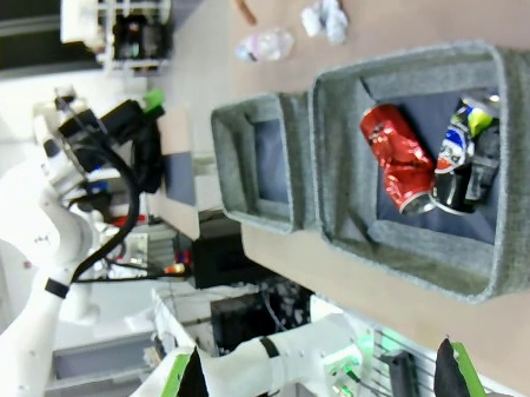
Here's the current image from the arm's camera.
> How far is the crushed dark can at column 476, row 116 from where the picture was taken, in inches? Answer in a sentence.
The distance from the camera to the crushed dark can at column 476, row 116 is 13.3 in.
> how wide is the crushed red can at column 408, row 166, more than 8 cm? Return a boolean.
False
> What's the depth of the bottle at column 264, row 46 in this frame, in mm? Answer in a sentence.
The bottle at column 264, row 46 is at a depth of 690 mm.
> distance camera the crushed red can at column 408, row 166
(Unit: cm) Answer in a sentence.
The range from the camera to the crushed red can at column 408, row 166 is 45.5 cm.
